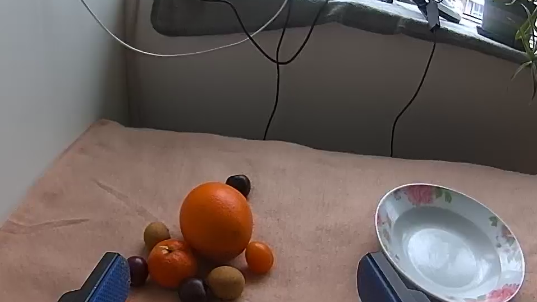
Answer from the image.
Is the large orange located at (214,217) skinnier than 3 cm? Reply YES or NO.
NO.
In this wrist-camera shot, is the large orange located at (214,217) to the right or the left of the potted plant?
Left.
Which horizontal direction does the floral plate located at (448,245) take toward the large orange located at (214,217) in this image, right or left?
Left.
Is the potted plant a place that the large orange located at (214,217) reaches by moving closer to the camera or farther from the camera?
Farther.
